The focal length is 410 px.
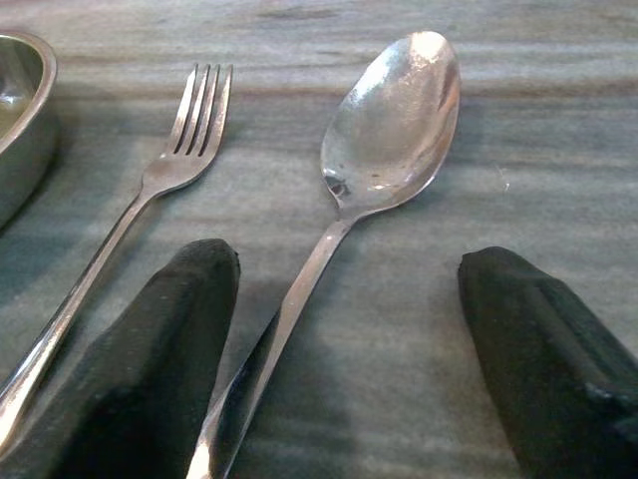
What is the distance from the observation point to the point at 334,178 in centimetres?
12.4

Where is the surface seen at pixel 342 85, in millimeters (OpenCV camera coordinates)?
(9, -55, 150)

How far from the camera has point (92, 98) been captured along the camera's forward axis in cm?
17.8

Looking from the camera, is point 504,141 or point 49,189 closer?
point 504,141

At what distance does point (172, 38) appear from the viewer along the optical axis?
20.0cm

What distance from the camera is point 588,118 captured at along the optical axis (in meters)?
0.12

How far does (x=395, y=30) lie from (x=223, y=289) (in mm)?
135

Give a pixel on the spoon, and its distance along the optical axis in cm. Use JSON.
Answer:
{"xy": [384, 131], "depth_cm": 13.2}

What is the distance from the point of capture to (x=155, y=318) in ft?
0.21

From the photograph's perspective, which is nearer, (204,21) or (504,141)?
(504,141)

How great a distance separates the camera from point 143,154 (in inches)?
5.83

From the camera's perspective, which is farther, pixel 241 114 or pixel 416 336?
pixel 241 114

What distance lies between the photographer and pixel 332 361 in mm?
91

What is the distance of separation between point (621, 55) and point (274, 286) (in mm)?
138

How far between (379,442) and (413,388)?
0.042 feet

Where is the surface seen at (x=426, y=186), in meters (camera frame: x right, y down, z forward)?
(0.031, -0.013, 0.116)

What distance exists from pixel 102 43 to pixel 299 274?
0.614 feet

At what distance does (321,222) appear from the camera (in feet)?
0.38
